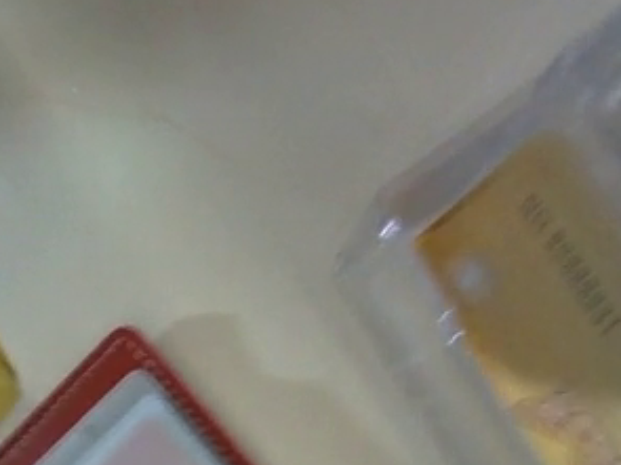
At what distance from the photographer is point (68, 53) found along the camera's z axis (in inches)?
8.28

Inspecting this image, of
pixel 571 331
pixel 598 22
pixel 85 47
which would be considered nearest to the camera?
pixel 571 331

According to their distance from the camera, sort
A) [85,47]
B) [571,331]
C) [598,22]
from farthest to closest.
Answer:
[85,47], [598,22], [571,331]

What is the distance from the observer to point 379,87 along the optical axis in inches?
7.57

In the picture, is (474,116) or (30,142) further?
(30,142)

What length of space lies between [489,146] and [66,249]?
104 millimetres

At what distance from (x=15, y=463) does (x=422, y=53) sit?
13.9 cm

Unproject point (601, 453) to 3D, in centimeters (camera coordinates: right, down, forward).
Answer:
(5.0, 3.9, 14.9)

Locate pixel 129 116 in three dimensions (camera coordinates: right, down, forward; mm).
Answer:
(-45, -29, 205)

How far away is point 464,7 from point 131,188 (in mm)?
86

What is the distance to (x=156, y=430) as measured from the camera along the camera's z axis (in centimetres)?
19.0

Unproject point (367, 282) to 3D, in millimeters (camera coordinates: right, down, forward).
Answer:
(12, 12, 189)

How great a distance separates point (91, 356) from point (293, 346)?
0.051 metres

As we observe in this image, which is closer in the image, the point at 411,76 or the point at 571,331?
the point at 571,331

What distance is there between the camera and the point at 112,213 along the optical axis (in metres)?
0.204

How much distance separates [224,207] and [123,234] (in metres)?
0.027

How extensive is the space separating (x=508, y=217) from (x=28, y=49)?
133mm

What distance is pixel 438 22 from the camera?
191 millimetres

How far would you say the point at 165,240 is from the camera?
200 mm

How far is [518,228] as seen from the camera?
147 mm

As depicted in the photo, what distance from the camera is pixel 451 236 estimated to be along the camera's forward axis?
159 mm

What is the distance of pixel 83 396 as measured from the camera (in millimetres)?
198
